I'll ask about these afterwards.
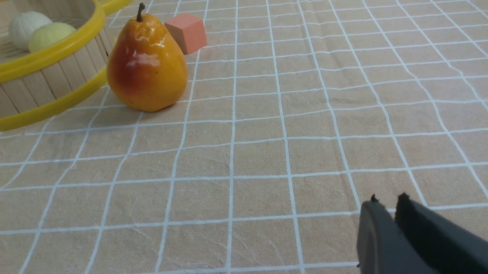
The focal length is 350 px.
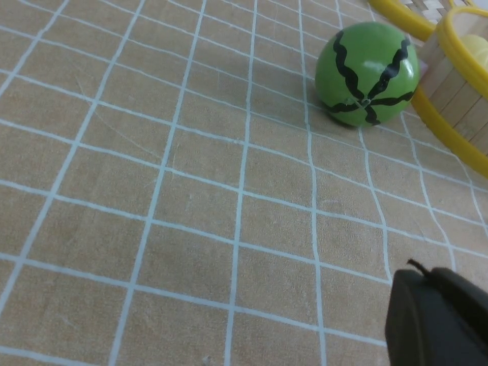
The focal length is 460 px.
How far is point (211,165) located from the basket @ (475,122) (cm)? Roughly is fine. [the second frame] ~24 centimeters.
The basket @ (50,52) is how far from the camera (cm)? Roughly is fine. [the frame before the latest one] ~35 centimeters.
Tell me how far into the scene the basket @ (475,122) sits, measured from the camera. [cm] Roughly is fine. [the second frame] ~38 centimeters.
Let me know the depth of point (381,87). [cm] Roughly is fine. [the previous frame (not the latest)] ~37 centimeters.
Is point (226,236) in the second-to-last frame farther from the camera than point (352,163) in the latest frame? Nope.
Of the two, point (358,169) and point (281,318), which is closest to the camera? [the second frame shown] Point (281,318).
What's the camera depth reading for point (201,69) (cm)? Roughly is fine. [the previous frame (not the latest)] ~43 centimeters.
